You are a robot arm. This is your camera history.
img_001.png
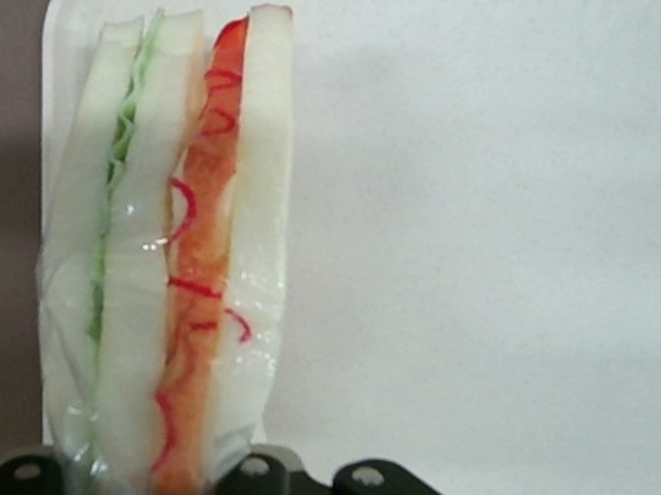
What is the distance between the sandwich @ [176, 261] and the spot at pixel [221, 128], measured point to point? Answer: Approx. 3.5 cm.
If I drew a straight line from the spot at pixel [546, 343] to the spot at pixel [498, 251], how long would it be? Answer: Approx. 3.8 cm.
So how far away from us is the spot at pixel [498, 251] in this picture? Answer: Approx. 24.1 cm.
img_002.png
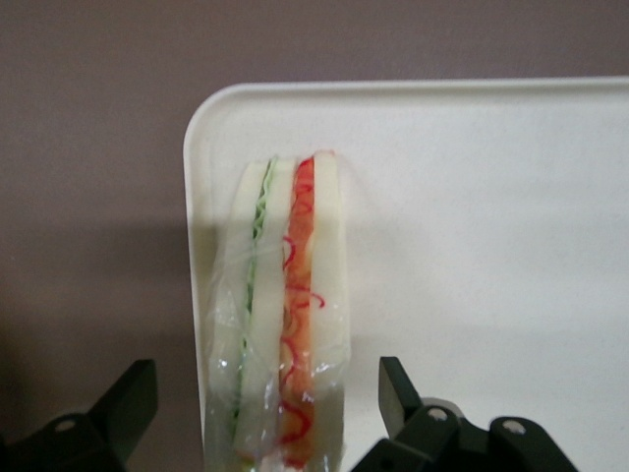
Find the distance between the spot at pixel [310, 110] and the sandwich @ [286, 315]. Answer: Approx. 11.2 cm.
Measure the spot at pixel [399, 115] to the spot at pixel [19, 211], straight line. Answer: Approx. 22.2 cm.
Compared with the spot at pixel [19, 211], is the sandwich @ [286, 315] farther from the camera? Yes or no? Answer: No.
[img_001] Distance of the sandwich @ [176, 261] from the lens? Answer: Approx. 14.6 cm.
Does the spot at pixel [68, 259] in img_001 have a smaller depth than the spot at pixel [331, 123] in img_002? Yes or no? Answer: Yes.
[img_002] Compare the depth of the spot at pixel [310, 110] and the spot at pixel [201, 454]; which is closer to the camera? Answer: The spot at pixel [310, 110].
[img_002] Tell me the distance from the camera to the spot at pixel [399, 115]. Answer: Approx. 20.3 cm.
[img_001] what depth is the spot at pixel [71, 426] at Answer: Approx. 13.6 cm.
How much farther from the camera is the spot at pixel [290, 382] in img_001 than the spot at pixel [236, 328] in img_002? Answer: 8.9 cm.
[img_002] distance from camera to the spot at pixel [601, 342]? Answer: Approx. 21.8 cm.
